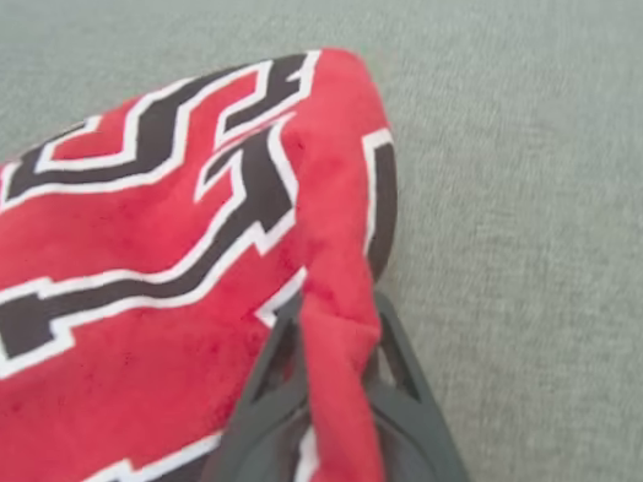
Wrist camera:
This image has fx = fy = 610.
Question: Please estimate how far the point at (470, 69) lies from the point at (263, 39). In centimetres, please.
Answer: 8.4

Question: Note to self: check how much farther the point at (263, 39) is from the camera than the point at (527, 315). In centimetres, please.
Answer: 9.2

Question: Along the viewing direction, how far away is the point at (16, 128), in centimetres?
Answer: 21.4

